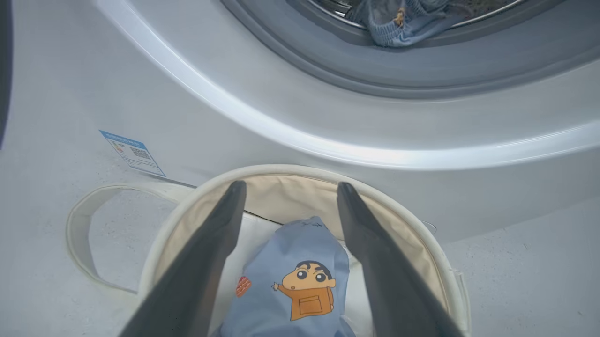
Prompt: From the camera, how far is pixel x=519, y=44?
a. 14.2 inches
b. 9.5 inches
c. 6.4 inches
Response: c

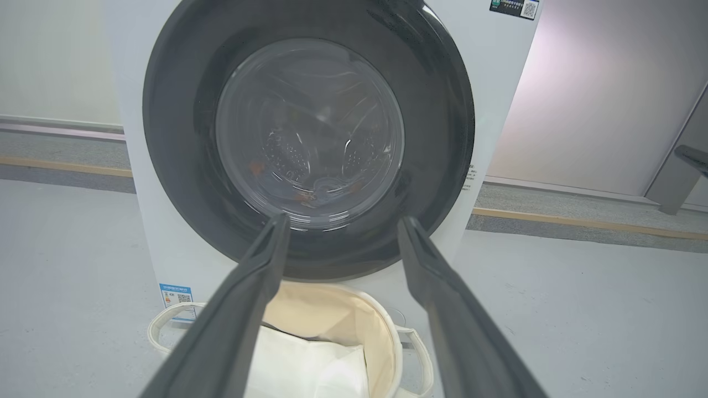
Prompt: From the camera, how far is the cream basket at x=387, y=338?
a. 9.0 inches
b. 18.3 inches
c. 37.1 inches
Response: b

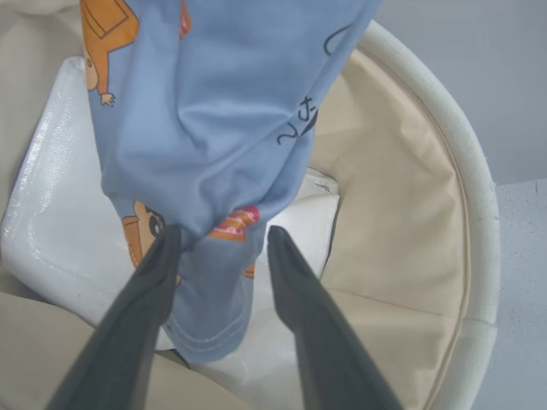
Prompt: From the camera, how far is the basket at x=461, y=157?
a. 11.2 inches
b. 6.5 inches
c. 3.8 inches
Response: b

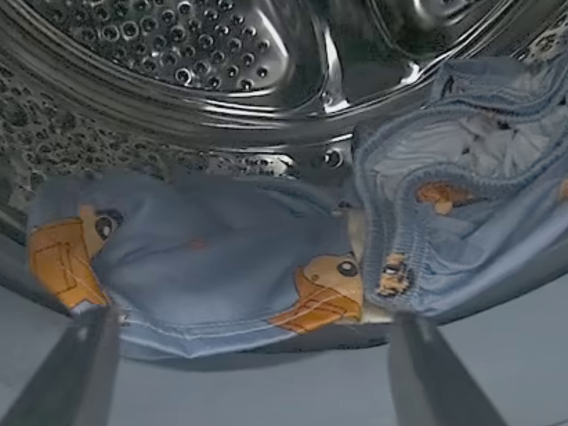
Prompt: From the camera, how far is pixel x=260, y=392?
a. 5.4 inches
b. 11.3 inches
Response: b

